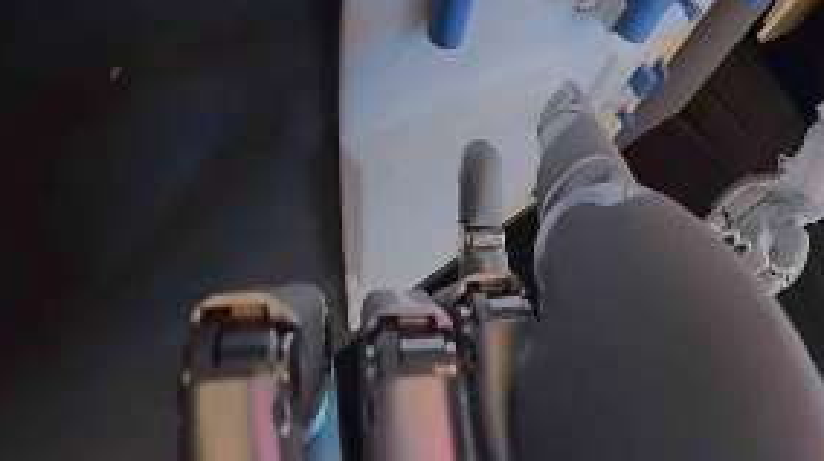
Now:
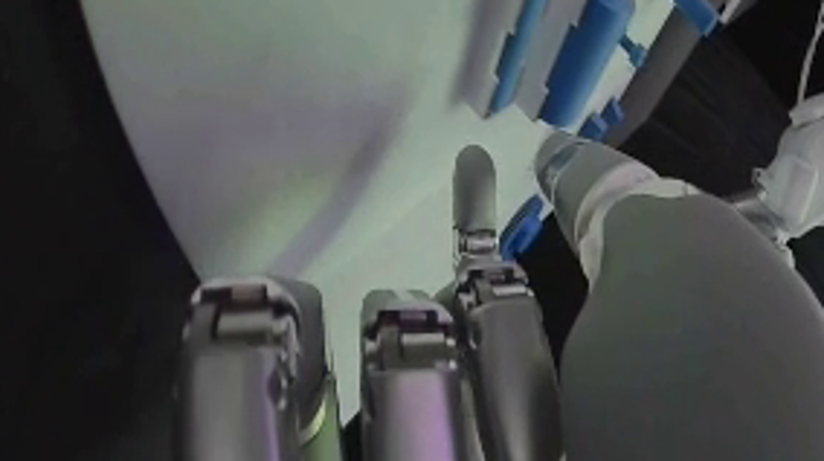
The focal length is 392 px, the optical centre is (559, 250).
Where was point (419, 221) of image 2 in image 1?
[496, 100]
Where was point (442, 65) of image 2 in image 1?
out of view
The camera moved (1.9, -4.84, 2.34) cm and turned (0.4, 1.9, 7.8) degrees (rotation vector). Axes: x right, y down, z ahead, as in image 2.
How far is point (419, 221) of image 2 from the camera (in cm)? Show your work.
Match in image 1: (496, 100)
Lens distortion: too large to triangulate
Depth ≈ 18.7 cm
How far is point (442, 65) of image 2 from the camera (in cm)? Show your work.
Match in image 1: out of view, so can't triangulate
Depth ≈ 12.4 cm
